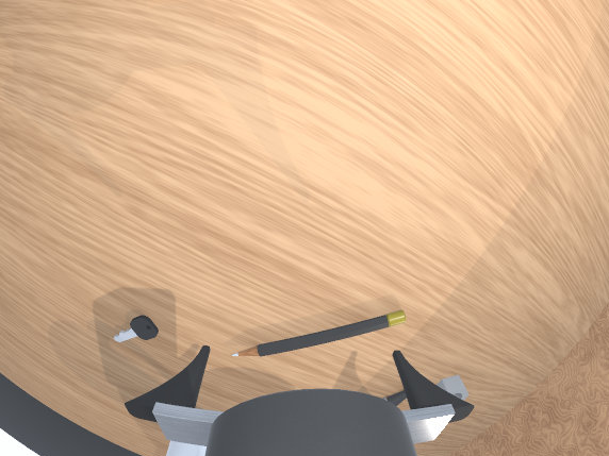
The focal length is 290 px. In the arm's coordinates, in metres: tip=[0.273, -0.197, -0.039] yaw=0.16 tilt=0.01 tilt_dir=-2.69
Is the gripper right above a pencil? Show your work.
Pencil: pixel (326, 335)
Spot straight below the gripper: (301, 304)
Error right in the image ≈ 0.019 m
Error up in the image ≈ -0.020 m
Image right, in the arm's axes = (cos(yaw), sin(yaw)) = (cos(0.16), sin(0.16)) = (0.987, 0.159)
Image up, in the arm's axes = (-sin(yaw), cos(yaw)) = (-0.159, 0.987)
Move = error right · image right + error up · image up = 0.019 · (0.987, 0.159) + (-0.020) · (-0.159, 0.987) = (0.022, -0.017) m
Goal = tip + move = (0.273, -0.197) + (0.022, -0.017) = (0.295, -0.214) m
Length of the move = √(0.022² + (-0.017)²) = 0.028 m
Lined up (within 0.02 m)? 0.028 ≥ 0.02, so no
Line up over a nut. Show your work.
Nut: pixel (454, 386)
Spot straight below the gripper: (301, 304)
Error right in the image ≈ 0.149 m
Error up in the image ≈ -0.084 m
Image right, in the arm's axes = (cos(yaw), sin(yaw)) = (cos(0.16), sin(0.16)) = (0.987, 0.159)
Image up, in the arm's axes = (-sin(yaw), cos(yaw)) = (-0.159, 0.987)
Move = error right · image right + error up · image up = 0.149 · (0.987, 0.159) + (-0.084) · (-0.159, 0.987) = (0.160, -0.059) m
Goal = tip + move = (0.273, -0.197) + (0.160, -0.059) = (0.433, -0.256) m
Length of the move = √(0.160² + (-0.059)²) = 0.171 m
Already lined up (within 0.02 m)? 0.171 ≥ 0.02, so no
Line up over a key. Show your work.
Key: pixel (140, 330)
Spot straight below the gripper: (301, 304)
Error right in the image ≈ -0.121 m
Error up in the image ≈ -0.033 m
Image right, in the arm's axes = (cos(yaw), sin(yaw)) = (cos(0.16), sin(0.16)) = (0.987, 0.159)
Image up, in the arm's axes = (-sin(yaw), cos(yaw)) = (-0.159, 0.987)
Move = error right · image right + error up · image up = -0.121 · (0.987, 0.159) + (-0.033) · (-0.159, 0.987) = (-0.114, -0.052) m
Goal = tip + move = (0.273, -0.197) + (-0.114, -0.052) = (0.159, -0.249) m
Length of the move = √((-0.114)² + (-0.052)²) = 0.125 m
Already lined up (within 0.02 m)? 0.125 ≥ 0.02, so no
